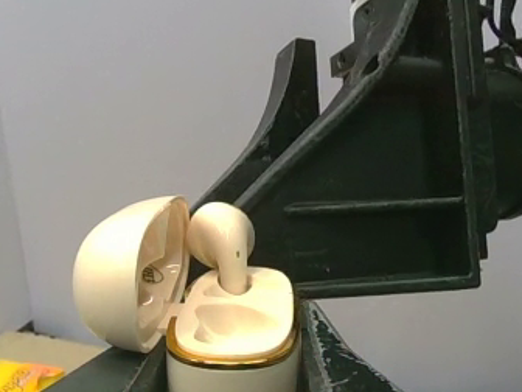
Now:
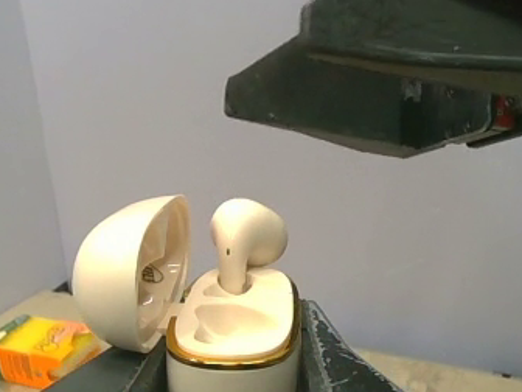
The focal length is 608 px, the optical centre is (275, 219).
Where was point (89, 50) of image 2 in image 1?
[57, 91]
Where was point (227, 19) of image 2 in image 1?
[194, 64]
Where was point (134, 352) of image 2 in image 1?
on the gripper
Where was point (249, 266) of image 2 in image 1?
moved
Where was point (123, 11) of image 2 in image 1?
[92, 54]
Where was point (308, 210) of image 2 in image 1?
hidden
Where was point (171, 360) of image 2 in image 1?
on the gripper
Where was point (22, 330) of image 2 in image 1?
out of view
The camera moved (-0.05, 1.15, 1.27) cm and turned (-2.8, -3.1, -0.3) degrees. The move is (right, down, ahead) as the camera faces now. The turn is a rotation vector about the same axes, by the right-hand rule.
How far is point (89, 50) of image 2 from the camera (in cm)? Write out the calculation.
Match in image 1: (57, 91)
Lens distortion: small
Corrected for the turn = (57, 91) rotated by (2.8, 3.1, 0.3) degrees = (92, 61)
Disparity in y = 61 - 50 = 11 px
Pixels from centre = 61 - 219 = -158 px
Depth = (focal length * move down - pixels from centre * move ahead) / disparity = (608 * 1.15 - (-158) * 1.27) / 11 = (699.2 - (-200.66)) / 11 = 899.86 / 11 = 81.8 cm
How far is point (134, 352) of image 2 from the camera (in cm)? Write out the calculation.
Match in image 1: it moves with the camera, so can't triangulate
Depth: about 10.7 cm
